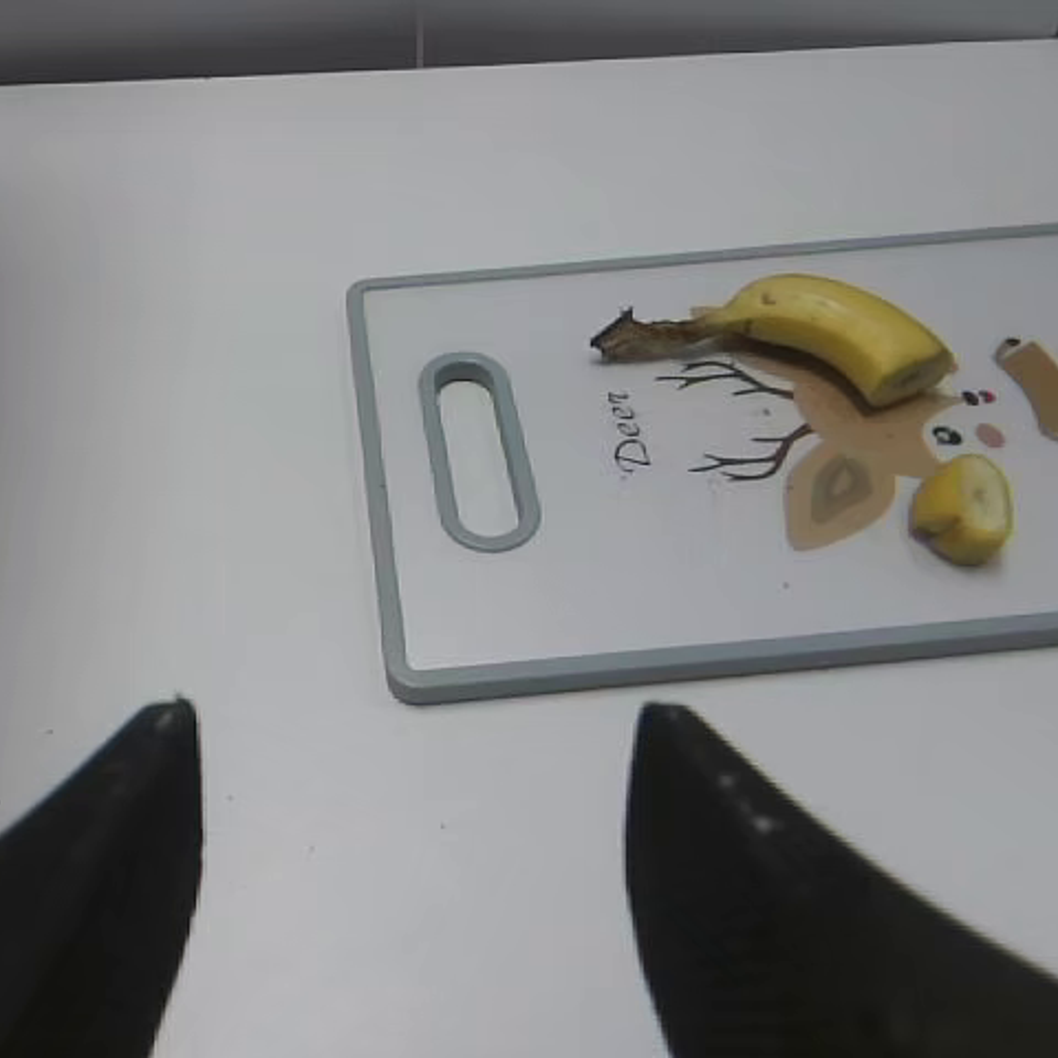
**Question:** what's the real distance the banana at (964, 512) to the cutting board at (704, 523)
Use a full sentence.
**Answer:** Measured in 3D, the distance from the banana at (964, 512) to the cutting board at (704, 523) is 91 mm.

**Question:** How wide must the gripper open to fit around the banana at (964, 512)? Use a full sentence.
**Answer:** The physical width of the banana at (964, 512) comes out to 36 mm.

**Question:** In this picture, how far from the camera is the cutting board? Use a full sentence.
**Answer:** The depth of the cutting board is 423 mm.

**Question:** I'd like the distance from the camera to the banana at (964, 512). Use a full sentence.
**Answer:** The picture puts the banana at (964, 512) at a depth of 399 mm.

